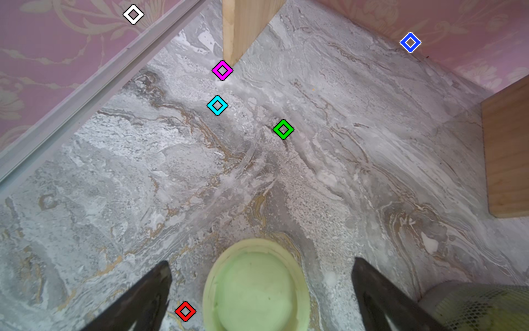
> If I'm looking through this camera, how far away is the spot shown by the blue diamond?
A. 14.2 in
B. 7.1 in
A. 14.2 in
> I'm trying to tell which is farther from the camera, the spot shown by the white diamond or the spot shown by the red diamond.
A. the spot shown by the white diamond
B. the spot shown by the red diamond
A. the spot shown by the white diamond
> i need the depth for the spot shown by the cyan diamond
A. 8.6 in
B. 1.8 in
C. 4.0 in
A. 8.6 in
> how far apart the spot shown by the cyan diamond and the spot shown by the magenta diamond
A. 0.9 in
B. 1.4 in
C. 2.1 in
C. 2.1 in
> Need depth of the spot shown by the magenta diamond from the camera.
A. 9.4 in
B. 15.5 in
A. 9.4 in
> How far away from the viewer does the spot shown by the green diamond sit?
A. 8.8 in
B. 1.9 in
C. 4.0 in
A. 8.8 in
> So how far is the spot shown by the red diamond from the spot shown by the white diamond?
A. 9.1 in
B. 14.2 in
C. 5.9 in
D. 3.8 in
B. 14.2 in
